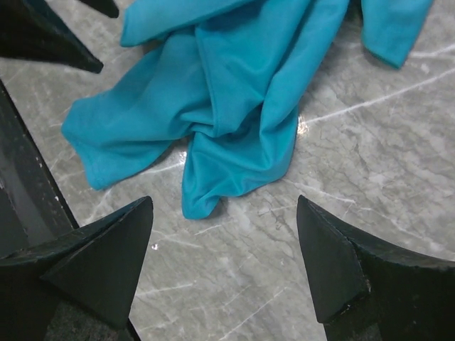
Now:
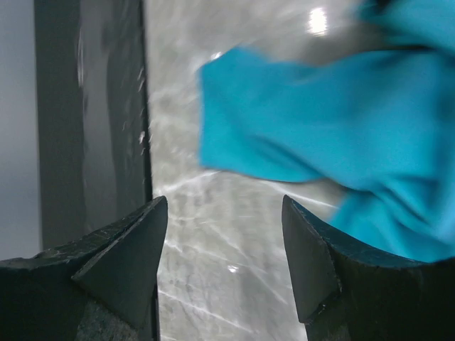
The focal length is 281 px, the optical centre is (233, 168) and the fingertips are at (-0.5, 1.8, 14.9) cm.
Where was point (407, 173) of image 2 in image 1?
[188, 104]
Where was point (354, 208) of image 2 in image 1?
[191, 148]
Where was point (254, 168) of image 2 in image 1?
[130, 167]
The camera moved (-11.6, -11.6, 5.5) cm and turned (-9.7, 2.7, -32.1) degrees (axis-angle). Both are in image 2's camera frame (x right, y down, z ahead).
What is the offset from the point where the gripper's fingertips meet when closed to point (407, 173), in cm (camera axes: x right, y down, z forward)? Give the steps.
Same point in image 1: (188, 104)
Lens distortion: small
Without the rotation = (188, 104) rotated by (9.7, -2.7, 32.1) degrees = (229, 34)
Disparity in x = 229 - 407 = -178 px
Pixels from centre = 229 - 233 = -4 px
Depth = (focal length * move right - pixels from centre * move ahead) / disparity = (281 * (-11.6) - (-4) * 5.5) / (-178) = (-3259.6 - (-22)) / (-178) = -3237.6 / (-178) = 18.2 cm
Right of the camera = (x - centre x) * depth / focal length = (407 - 233) * 18.2 / 281 = 11.3 cm
Down from the camera = (y - centre y) * depth / focal length = (173 - 168) * 18.2 / 281 = 0.3 cm
Offset = (right, down, depth) - fingertips = (11.3, 0.3, 18.2) - (-0.5, 1.8, 14.9) = (11.8, -1.5, 3.3) cm
If I closed now, would that point be between the fingertips? no
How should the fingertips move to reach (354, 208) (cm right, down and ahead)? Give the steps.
Same point in image 1: (191, 148)
Lens distortion: small
Without the rotation = (191, 148) rotated by (9.7, -2.7, 32.1) degrees = (208, 77)
Disparity in x = 208 - 354 = -146 px
Pixels from centre = 208 - 233 = -25 px
Depth = (focal length * move right - pixels from centre * move ahead) / disparity = (281 * (-11.6) - (-25) * 5.5) / (-146) = (-3259.6 - (-137.5)) / (-146) = -3122.1 / (-146) = 21.4 cm
Right of the camera = (x - centre x) * depth / focal length = (354 - 233) * 21.4 / 281 = 9.2 cm
Down from the camera = (y - centre y) * depth / focal length = (208 - 168) * 21.4 / 281 = 3.0 cm
Offset = (right, down, depth) - fingertips = (9.2, 3.0, 21.4) - (-0.5, 1.8, 14.9) = (9.7, 1.2, 6.5) cm
If I closed now, would that point be between the fingertips? no
